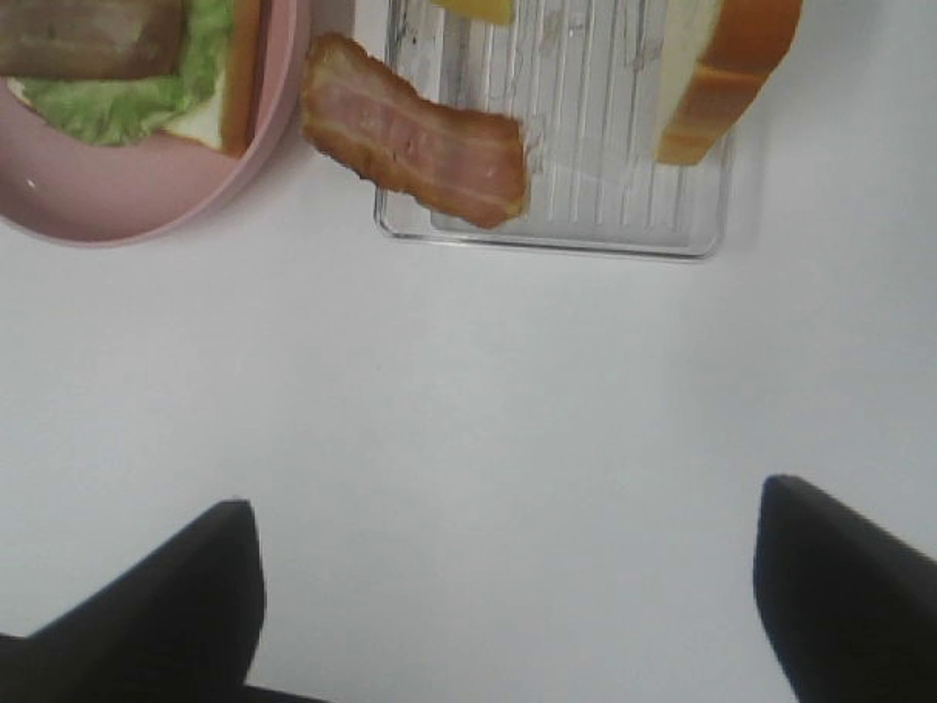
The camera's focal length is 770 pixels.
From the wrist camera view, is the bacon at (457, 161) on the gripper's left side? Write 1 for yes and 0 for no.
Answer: 1
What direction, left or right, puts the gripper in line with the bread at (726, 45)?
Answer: right
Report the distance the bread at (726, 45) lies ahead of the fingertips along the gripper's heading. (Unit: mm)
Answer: 119 mm
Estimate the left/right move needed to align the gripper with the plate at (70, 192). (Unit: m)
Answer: left: 0.201 m
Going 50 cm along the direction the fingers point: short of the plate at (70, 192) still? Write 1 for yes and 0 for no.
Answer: 0
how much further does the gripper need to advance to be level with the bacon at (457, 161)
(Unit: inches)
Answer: 9.3 in
